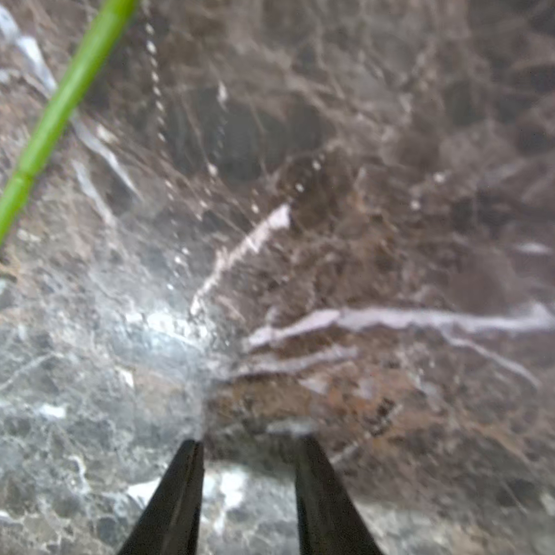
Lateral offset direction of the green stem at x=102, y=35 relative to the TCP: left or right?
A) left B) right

A

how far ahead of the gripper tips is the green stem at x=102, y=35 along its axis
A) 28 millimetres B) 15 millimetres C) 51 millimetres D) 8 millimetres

A

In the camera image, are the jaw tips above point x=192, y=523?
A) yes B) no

A

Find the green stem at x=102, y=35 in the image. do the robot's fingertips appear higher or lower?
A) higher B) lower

B

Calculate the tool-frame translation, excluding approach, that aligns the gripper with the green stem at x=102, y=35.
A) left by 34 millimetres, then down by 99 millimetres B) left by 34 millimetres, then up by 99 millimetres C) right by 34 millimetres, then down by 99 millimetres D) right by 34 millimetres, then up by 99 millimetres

B

